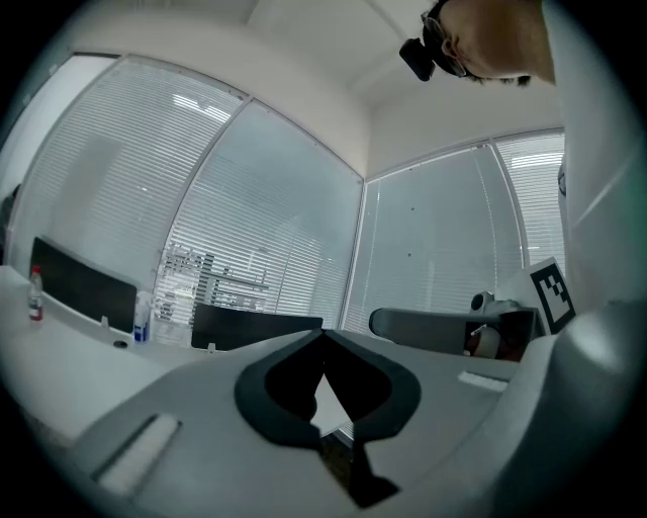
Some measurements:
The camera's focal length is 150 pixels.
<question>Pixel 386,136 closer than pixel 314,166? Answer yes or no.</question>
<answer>no</answer>
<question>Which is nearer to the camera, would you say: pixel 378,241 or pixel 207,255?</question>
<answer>pixel 207,255</answer>
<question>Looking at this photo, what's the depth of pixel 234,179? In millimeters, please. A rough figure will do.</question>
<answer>700 mm</answer>
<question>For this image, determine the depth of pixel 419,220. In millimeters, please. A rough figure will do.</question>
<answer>939 mm</answer>
